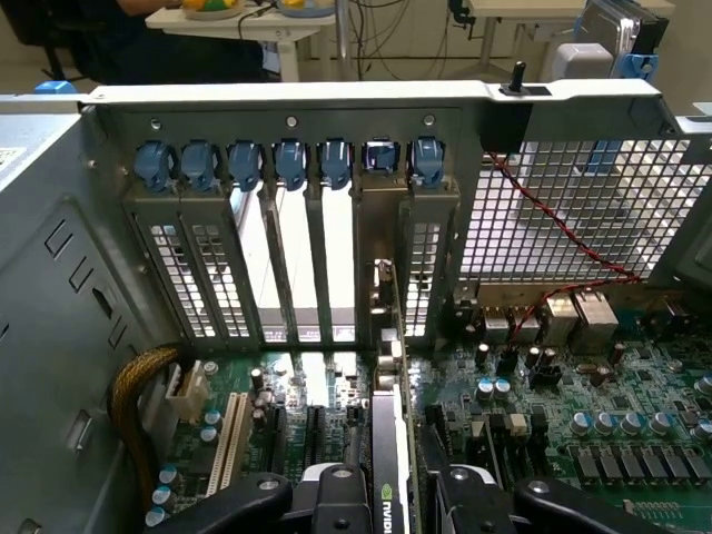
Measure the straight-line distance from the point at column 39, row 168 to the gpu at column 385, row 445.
14.8 cm.

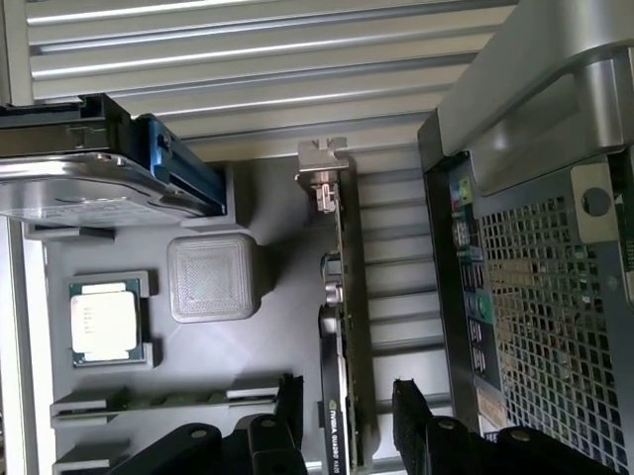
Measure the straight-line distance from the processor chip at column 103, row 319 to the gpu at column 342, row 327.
16.2 cm.

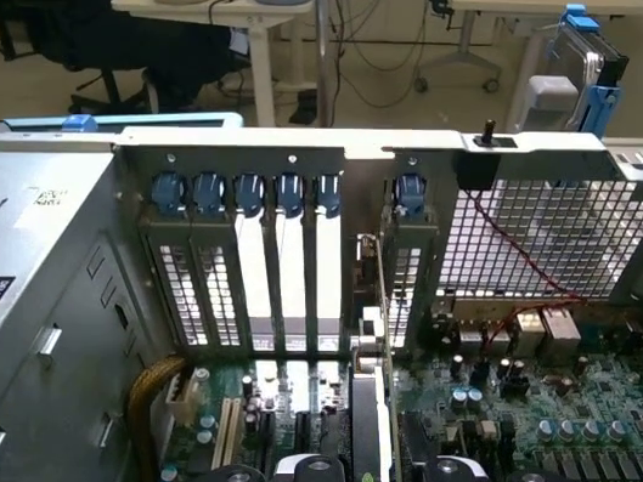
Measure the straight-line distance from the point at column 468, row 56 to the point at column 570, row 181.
287.0 cm.

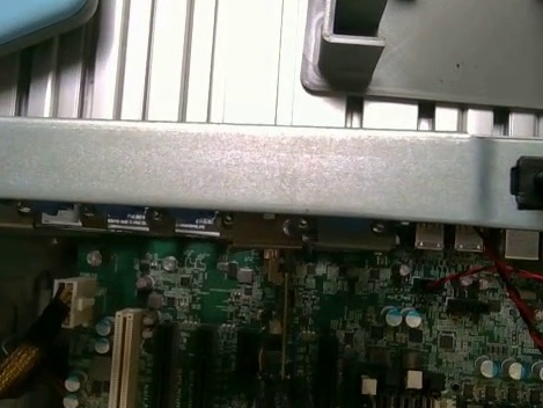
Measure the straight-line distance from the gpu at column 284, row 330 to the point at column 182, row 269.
6.1 cm.

